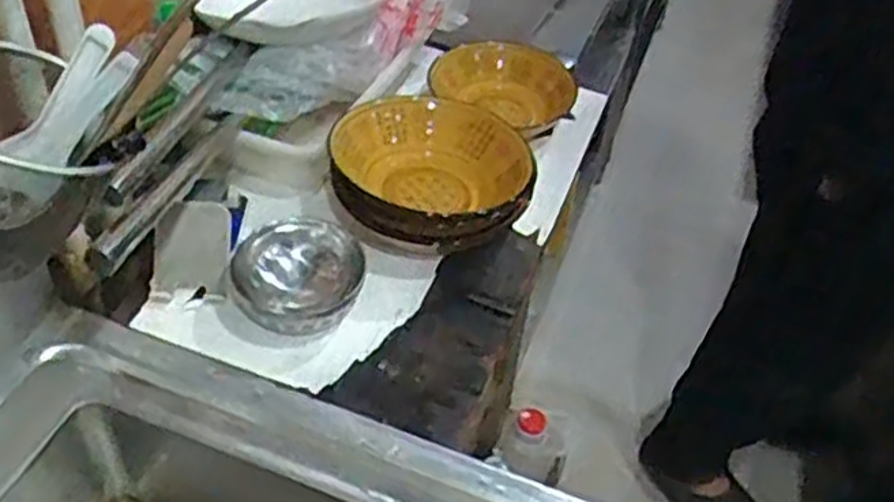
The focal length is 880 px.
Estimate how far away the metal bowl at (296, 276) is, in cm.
79.5
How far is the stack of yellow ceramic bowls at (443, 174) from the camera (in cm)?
86.8
